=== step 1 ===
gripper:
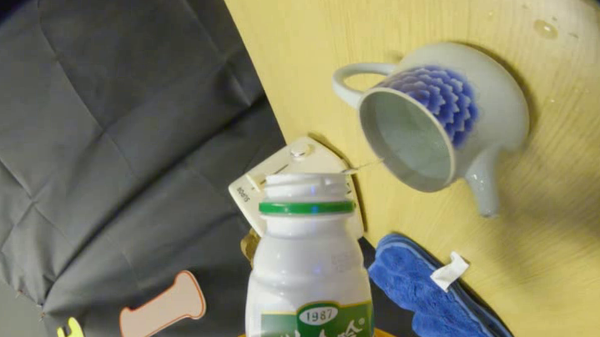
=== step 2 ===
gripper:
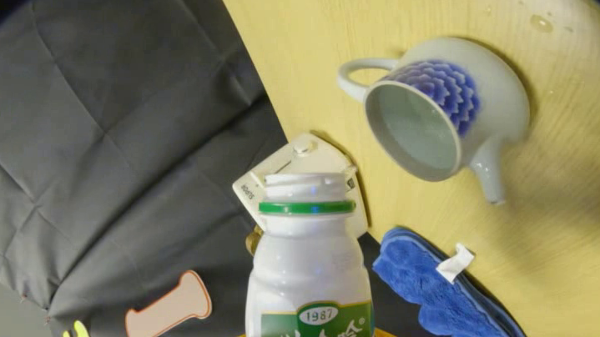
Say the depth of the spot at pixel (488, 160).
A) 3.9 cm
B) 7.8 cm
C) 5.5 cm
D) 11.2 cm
D
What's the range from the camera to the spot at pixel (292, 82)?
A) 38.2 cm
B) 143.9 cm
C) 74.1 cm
A
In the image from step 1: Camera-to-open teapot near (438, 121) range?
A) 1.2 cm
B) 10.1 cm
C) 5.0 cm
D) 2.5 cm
B
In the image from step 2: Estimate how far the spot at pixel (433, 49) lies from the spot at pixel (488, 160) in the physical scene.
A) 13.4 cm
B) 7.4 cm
B
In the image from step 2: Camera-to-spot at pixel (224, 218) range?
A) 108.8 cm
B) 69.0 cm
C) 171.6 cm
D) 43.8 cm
B
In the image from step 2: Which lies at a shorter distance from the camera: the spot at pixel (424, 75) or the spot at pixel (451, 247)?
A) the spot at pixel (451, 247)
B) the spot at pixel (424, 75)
B
